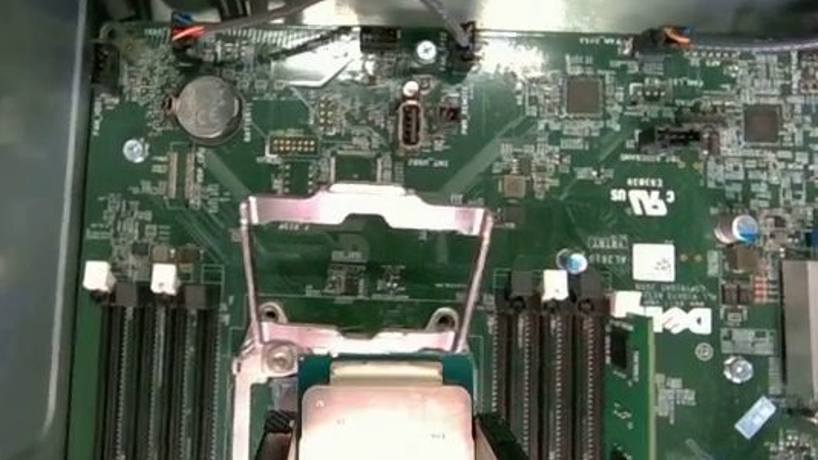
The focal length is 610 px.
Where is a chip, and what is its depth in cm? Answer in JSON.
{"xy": [762, 118], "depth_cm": 19.7}
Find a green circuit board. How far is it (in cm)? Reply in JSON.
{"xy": [608, 157], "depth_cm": 19.7}
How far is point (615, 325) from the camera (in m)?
0.179
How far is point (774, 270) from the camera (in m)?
0.193
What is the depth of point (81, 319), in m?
0.194
